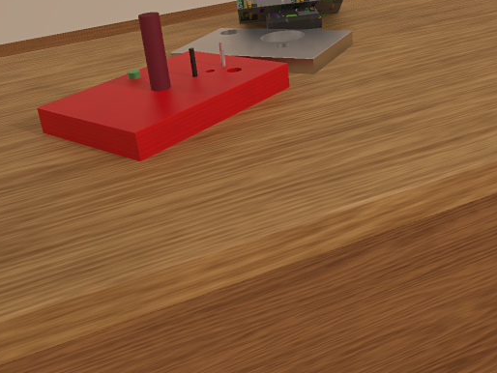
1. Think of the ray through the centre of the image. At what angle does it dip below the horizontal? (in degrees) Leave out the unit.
26
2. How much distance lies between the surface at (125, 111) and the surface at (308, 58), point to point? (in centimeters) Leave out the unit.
21.6
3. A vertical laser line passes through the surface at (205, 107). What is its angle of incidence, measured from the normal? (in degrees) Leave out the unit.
89
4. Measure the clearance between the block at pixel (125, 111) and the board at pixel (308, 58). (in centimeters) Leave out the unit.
1.5
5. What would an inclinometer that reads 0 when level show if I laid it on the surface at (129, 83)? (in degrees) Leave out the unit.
2
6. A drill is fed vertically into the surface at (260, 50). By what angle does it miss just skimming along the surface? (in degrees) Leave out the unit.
90
